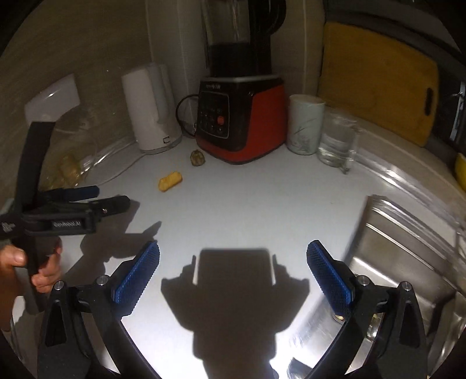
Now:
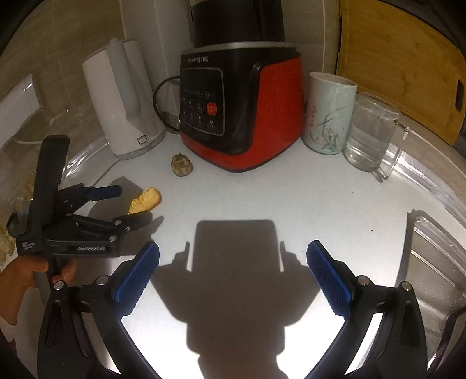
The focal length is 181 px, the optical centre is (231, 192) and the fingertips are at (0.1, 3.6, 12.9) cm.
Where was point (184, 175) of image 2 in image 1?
[198, 165]
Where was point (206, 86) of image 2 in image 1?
[217, 105]
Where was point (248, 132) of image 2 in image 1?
[244, 137]
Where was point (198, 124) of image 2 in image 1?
[210, 130]
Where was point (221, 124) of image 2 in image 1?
[226, 131]
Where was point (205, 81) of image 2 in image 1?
[217, 101]
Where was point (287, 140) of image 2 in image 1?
[273, 143]
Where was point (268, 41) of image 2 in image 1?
[259, 75]
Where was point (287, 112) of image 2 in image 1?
[273, 124]
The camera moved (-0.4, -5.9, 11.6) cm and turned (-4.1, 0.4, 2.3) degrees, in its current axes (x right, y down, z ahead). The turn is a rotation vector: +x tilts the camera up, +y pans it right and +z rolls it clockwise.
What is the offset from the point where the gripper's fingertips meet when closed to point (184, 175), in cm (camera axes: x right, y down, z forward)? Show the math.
Match in image 1: (198, 165)
Lens distortion: small
With the camera's turn undone = (198, 165) rotated by (4.1, -0.4, -2.3) degrees = (195, 153)
Shift in y = 153 - 175 = -22 px
Pixels from centre = 153 - 192 = -39 px
Depth = (focal length * move down - pixels from centre * move ahead) / shift = (181 * (-5.9) - (-39) * 11.6) / (-22) = (-1067.9 - (-452.4)) / (-22) = -615.5 / (-22) = 28.0 cm
Right of the camera: about -7.6 cm
Down from the camera: about -2.6 cm
From the fingertips = (right, down, depth) - fingertips = (-7.6, -2.6, 28.0) - (0.1, 3.6, 12.9) = (-7.7, -6.2, 15.1) cm
Would closing now pinch that exact spot? no
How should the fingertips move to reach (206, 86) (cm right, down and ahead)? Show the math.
Match in image 1: (217, 105)
Lens distortion: too large to triangulate
Depth by eye: about 21.5 cm
Right of the camera: about -3.5 cm
Down from the camera: about -14.5 cm
From the fingertips = (right, down, depth) - fingertips = (-3.5, -14.5, 21.5) - (0.1, 3.6, 12.9) = (-3.6, -18.1, 8.6) cm
Would closing now pinch that exact spot? no
